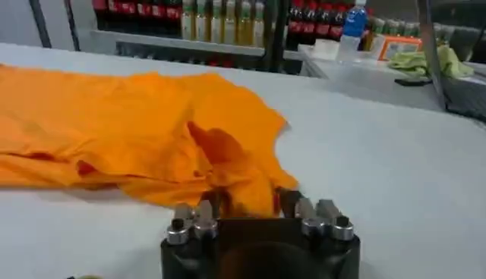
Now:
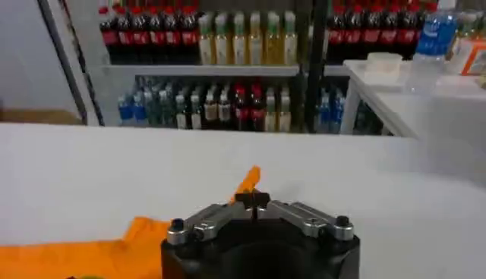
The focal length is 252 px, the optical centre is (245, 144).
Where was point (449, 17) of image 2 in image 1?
[362, 11]
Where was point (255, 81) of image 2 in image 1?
[227, 59]
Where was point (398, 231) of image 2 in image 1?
[299, 104]
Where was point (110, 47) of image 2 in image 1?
[98, 12]
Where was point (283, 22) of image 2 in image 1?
[254, 10]
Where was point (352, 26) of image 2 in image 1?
[308, 20]
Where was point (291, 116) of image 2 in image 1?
hidden
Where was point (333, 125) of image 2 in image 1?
hidden
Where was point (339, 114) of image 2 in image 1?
hidden
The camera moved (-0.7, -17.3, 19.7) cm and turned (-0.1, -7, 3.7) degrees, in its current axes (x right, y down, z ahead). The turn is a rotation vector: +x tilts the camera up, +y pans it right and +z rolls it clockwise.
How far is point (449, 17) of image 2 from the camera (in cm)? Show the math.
Match in image 1: (362, 11)
Lens distortion: small
With the camera's turn undone = (362, 11) rotated by (0.1, 7, -3.7) degrees = (392, -7)
Parallax in x = 392 − 449 = -57 px
Pixels from centre = 392 − 245 = 147 px
Depth = (focal length × move right − pixels from centre × move ahead) ÷ parallax = (252 × (-0.7) − 147 × 19.7) ÷ (-57) = (-176.4 − 2895.9) ÷ (-57) = -3072.3 ÷ (-57) = 53.9 cm
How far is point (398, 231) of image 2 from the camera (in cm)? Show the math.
Match in image 1: (299, 104)
Lens distortion: small
With the camera's turn undone = (299, 104) rotated by (0.1, 7, -3.7) degrees = (329, 98)
Parallax in y = 98 − 231 = -133 px
Pixels from centre = 98 − 144 = -46 px
Depth = (focal length × move down − pixels from centre × move ahead) ÷ parallax = (252 × (-17.3) − (-46) × 19.7) ÷ (-133) = (-4359.6 − (-906.2)) ÷ (-133) = -3453.4 ÷ (-133) = 26.0 cm
